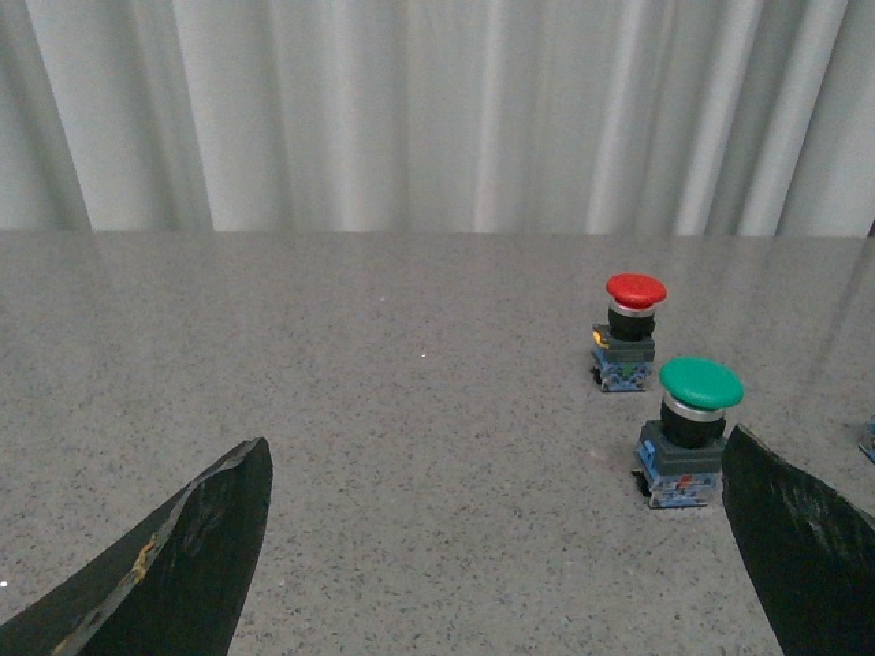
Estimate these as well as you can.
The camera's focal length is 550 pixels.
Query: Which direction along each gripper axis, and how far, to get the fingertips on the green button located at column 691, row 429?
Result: right 114 mm, down 105 mm, forward 127 mm
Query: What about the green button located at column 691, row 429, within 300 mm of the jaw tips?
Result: yep
